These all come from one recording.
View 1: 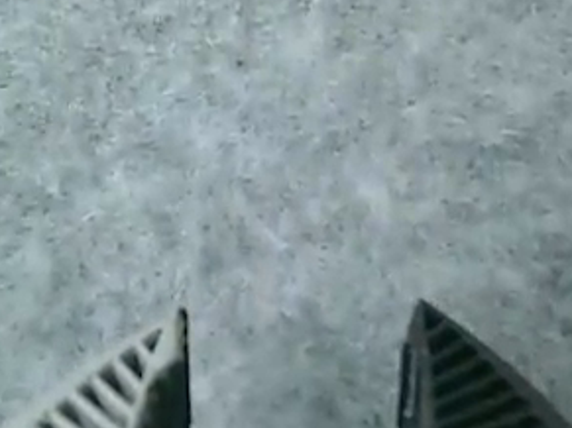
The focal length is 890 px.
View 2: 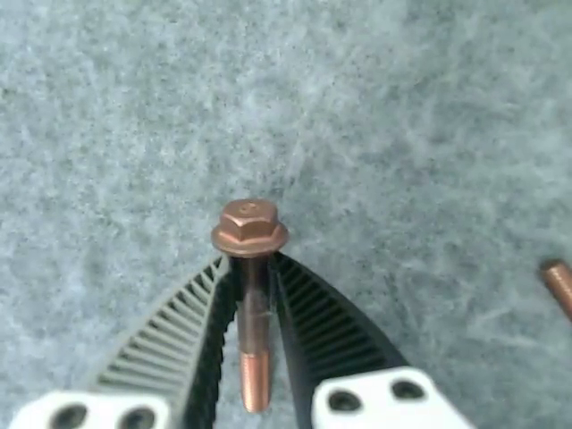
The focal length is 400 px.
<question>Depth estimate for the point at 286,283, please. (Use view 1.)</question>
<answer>16.7 centimeters</answer>
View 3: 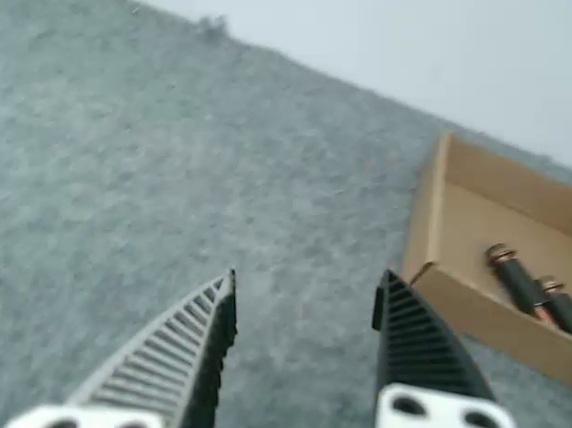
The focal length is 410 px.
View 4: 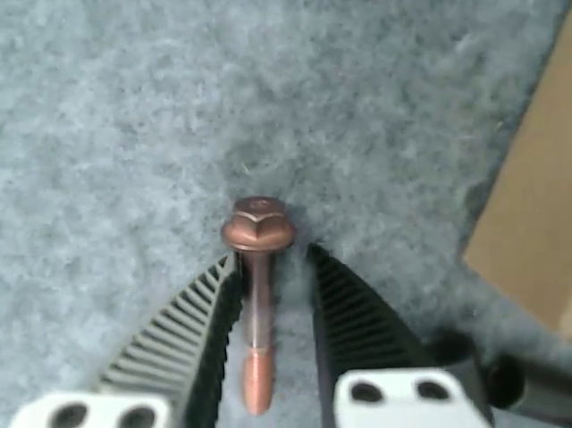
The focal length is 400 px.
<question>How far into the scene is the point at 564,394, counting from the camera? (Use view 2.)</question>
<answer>14.7 centimeters</answer>
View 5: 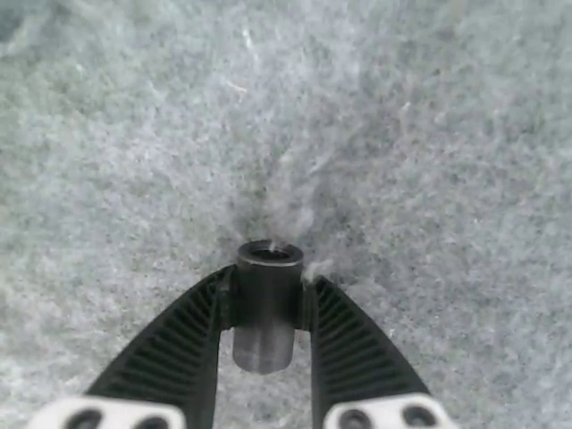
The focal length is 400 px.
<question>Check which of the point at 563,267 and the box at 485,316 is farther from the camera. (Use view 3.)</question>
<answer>the point at 563,267</answer>
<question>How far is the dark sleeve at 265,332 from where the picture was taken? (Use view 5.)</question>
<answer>11.6 centimeters</answer>
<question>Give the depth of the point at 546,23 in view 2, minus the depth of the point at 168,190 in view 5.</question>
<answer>2.1 centimeters</answer>
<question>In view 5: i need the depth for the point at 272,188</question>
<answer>12.6 centimeters</answer>
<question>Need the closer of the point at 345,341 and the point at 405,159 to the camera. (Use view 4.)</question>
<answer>the point at 345,341</answer>
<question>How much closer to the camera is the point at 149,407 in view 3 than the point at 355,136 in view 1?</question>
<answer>10.4 centimeters</answer>
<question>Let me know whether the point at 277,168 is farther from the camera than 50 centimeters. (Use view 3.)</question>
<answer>no</answer>
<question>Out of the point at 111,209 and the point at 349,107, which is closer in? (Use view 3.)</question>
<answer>the point at 111,209</answer>
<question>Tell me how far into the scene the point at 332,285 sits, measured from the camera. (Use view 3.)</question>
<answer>24.8 centimeters</answer>
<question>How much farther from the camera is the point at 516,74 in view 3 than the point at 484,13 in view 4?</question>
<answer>28.3 centimeters</answer>
